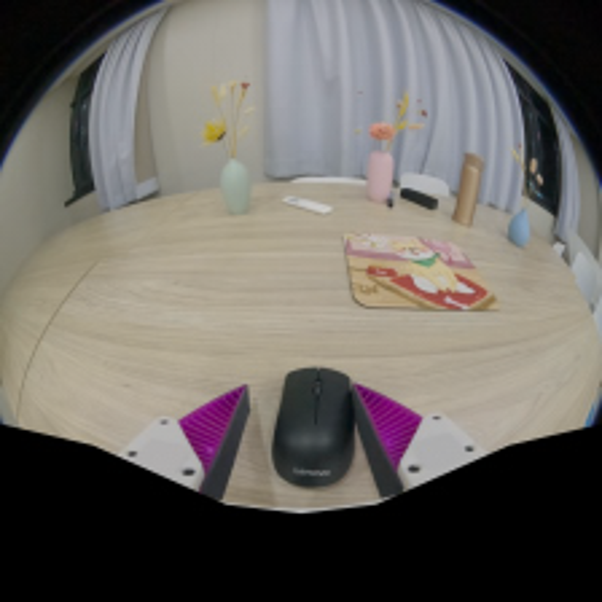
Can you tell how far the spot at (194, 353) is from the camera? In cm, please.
22.9 cm.
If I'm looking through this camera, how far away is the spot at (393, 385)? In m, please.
0.200 m.
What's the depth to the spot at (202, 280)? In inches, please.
12.9 in.
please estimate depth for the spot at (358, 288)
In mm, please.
303 mm.
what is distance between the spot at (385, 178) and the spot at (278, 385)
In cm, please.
57.7 cm.
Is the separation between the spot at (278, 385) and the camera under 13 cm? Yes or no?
No.
